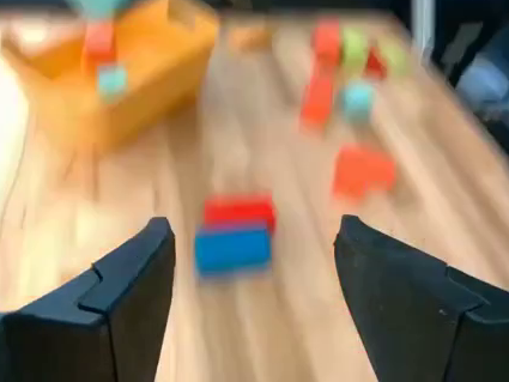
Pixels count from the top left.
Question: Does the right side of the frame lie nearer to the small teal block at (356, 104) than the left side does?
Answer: yes

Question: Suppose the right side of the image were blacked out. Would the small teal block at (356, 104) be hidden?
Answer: yes

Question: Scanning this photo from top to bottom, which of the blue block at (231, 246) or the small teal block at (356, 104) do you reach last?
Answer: the blue block

